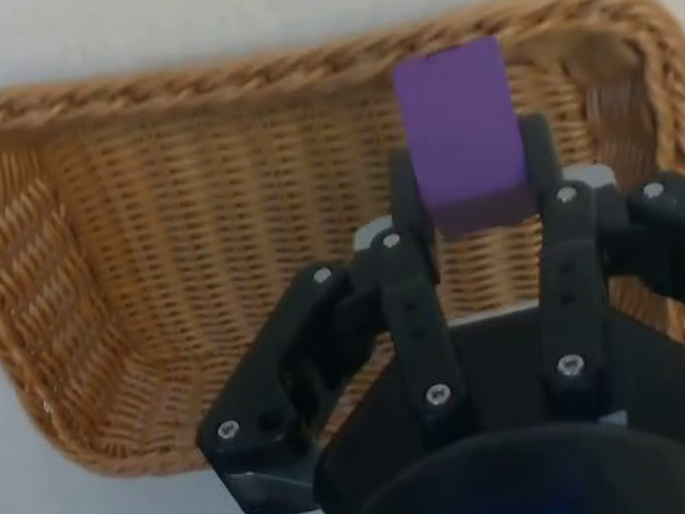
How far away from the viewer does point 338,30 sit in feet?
1.210

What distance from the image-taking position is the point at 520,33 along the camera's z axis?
309 mm

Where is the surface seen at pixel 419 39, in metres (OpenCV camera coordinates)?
(0.026, -0.074, 0.310)

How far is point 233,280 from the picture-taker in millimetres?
427

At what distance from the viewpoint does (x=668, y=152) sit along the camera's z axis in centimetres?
32.6

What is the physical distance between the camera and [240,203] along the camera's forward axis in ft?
1.333

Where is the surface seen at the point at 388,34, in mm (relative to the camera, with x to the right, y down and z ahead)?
(16, -75, 311)

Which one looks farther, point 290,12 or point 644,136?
point 290,12

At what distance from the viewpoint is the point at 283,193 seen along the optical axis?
1.311 ft

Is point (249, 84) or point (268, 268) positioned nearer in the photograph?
point (249, 84)

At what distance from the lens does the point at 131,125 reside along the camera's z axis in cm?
38.8

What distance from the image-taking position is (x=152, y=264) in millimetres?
427

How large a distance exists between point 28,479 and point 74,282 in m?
0.177

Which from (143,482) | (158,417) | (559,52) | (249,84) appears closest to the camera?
(249,84)

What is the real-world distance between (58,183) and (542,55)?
0.219 meters

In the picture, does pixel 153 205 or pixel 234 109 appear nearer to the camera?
pixel 234 109

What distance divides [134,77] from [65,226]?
0.117 m

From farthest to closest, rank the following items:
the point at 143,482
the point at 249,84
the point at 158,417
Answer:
the point at 143,482 > the point at 158,417 > the point at 249,84

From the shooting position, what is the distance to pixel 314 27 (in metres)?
0.369

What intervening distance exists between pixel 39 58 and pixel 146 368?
158 mm

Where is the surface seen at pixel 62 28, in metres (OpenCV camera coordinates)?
(-0.117, -0.095, 0.385)

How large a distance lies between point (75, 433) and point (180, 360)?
6.4 cm

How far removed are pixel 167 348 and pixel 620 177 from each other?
23.4cm
